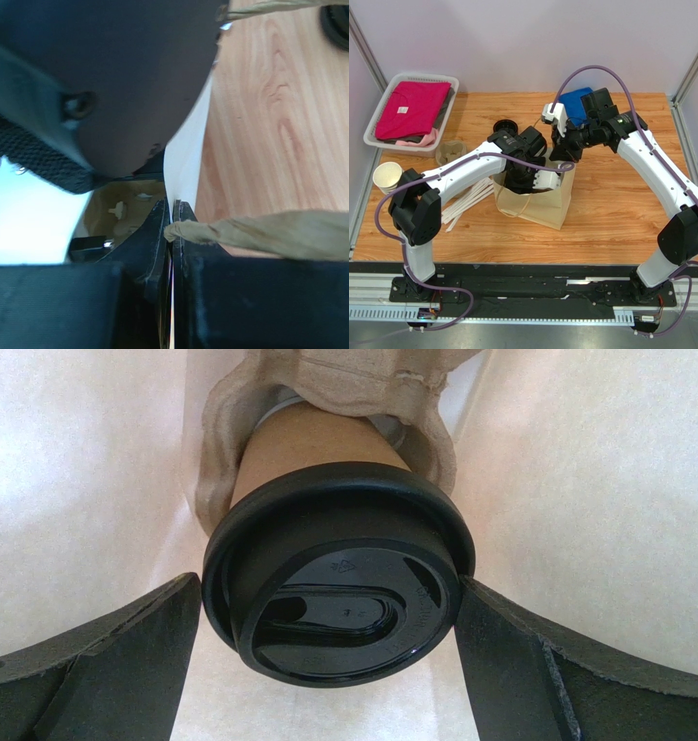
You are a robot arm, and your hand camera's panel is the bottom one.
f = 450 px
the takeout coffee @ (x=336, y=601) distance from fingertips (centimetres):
1.8
